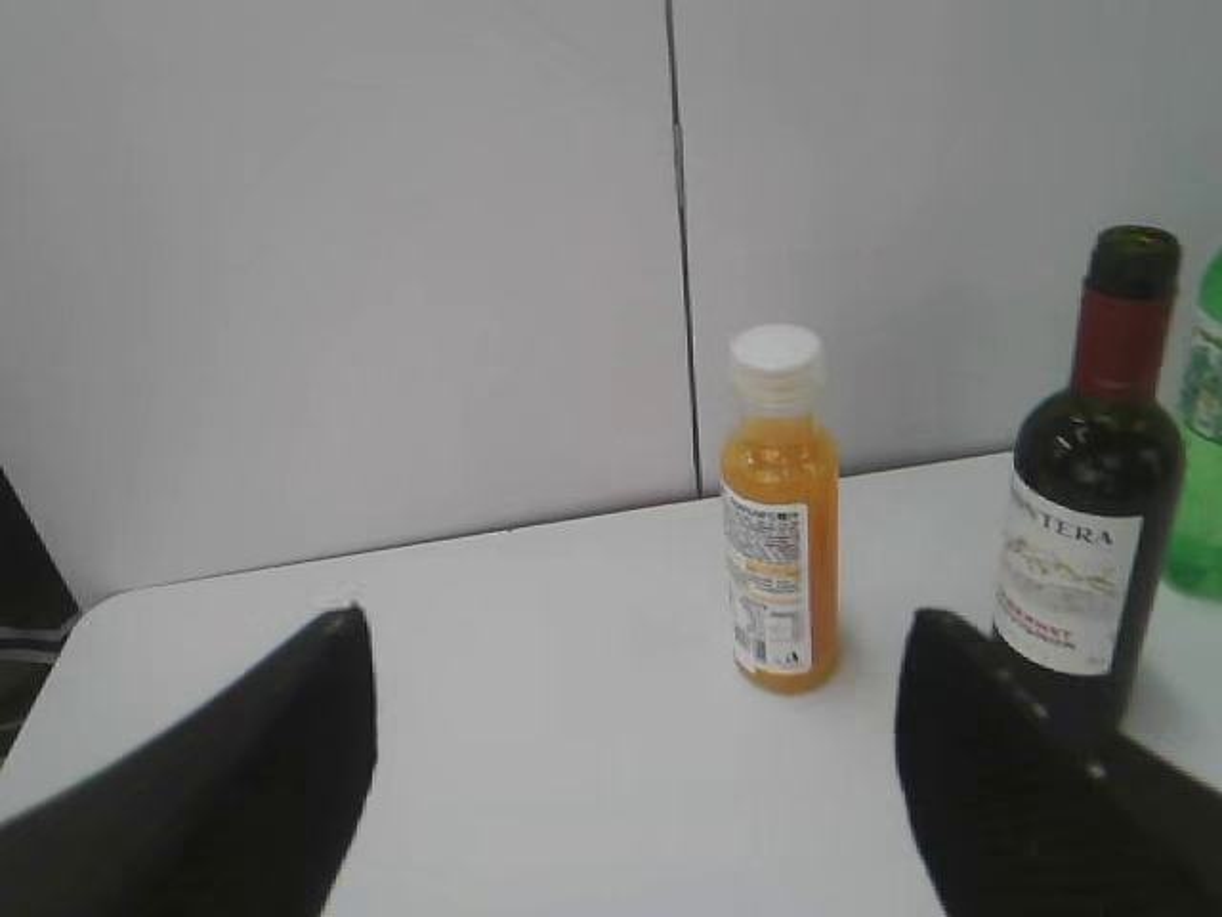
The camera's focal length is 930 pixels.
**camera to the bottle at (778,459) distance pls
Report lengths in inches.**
~15.8 inches.

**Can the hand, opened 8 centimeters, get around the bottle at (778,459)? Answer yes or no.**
Yes.

